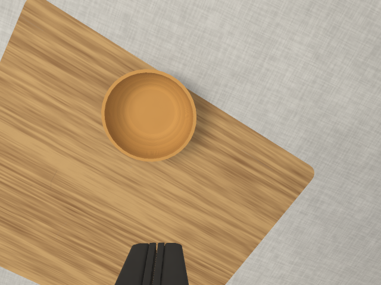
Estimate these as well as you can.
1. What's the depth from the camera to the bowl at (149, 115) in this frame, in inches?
12.5 in.
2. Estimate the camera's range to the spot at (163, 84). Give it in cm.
30.3 cm.
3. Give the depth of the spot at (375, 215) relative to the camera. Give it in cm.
35.8 cm.
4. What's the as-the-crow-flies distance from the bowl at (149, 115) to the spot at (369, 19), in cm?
22.8 cm.
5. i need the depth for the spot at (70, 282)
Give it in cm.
38.8 cm.
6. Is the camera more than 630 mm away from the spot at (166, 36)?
No.
